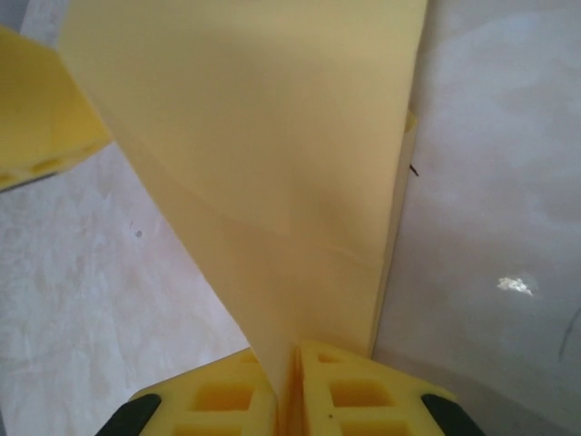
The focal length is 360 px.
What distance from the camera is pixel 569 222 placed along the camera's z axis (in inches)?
2.69

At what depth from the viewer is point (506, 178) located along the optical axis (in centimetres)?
7.7

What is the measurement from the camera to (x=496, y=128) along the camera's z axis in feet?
0.261

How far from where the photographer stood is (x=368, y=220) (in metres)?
0.094

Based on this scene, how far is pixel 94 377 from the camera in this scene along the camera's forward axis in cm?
17.2

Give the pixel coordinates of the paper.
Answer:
[272, 136]

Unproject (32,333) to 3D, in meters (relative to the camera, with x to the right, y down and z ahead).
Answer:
(-0.170, 0.074, 0.232)

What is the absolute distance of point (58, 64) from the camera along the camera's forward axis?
8.9 centimetres

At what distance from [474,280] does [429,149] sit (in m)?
0.033

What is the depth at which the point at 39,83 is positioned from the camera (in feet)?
0.285

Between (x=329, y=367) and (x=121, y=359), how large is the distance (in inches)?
4.95

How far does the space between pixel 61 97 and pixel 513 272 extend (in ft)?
0.367

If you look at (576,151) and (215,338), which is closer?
(576,151)

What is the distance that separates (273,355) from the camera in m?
0.077

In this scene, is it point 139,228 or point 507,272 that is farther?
point 139,228

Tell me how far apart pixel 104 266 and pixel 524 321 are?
0.183 metres

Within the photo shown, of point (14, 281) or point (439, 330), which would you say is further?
point (14, 281)

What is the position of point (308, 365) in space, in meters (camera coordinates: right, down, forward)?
(0.004, 0.029, 0.072)
